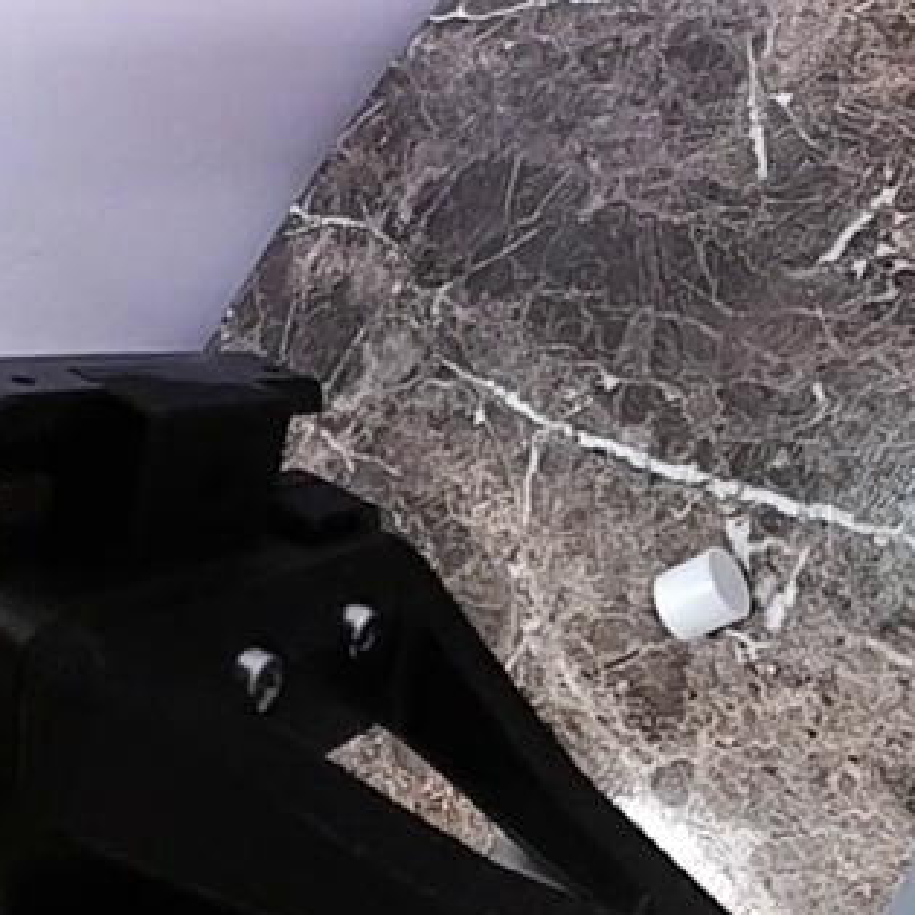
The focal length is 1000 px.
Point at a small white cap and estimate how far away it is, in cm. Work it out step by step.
Pixel: (704, 594)
Opposite edges: (660, 616), (741, 576)
Size in pixels = √((741 - 660)² + (616 - 576)²) = 90 px
True size ≈ 2.9 cm
Depth = focal length · true size / size in pixels = 1000 · 2.9 / 90 = 32.2 cm
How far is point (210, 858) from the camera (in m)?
0.088
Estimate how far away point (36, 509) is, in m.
0.096
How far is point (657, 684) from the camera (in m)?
0.331
